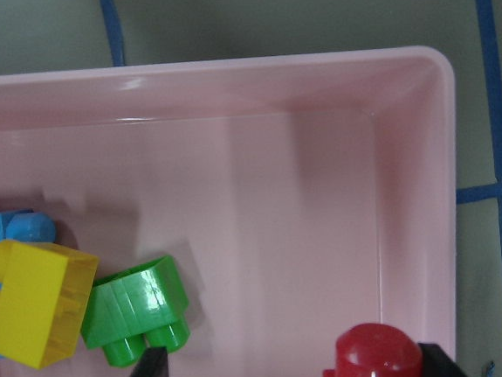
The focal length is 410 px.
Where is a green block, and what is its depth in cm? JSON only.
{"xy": [136, 307], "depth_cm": 25.2}
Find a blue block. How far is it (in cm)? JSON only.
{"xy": [24, 225], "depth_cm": 25.5}
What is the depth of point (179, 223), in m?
0.281
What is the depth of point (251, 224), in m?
0.278
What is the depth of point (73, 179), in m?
0.281
